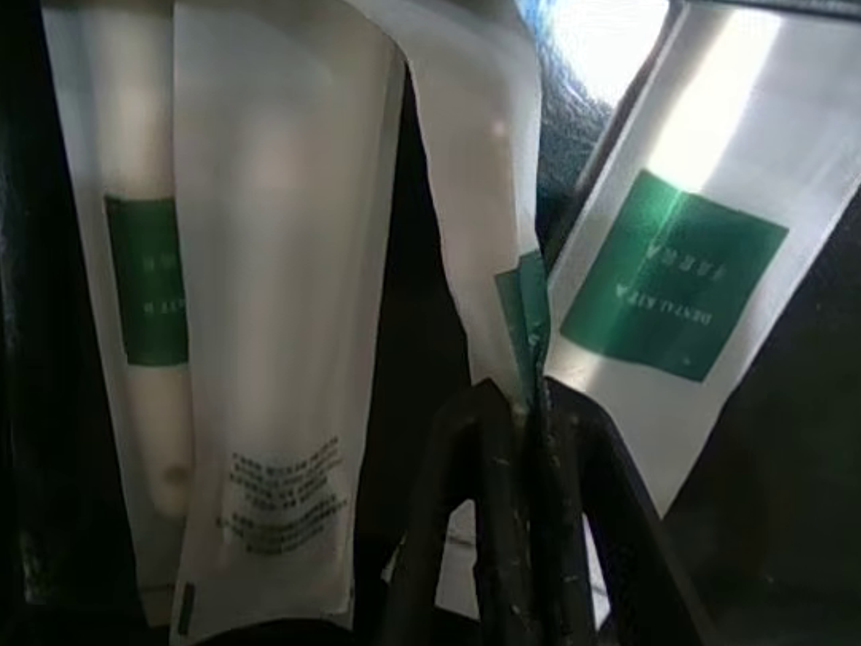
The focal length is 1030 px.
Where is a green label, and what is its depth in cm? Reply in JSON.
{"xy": [683, 258], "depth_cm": 15.8}
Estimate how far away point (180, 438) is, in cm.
17.6
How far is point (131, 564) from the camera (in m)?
0.202
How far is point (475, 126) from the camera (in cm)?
12.8
